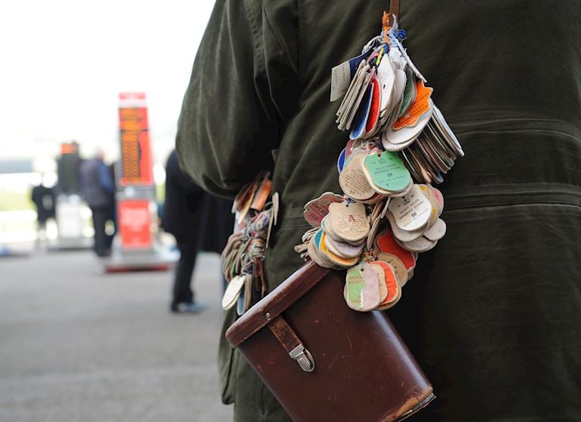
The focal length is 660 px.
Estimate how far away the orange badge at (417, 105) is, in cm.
114.2
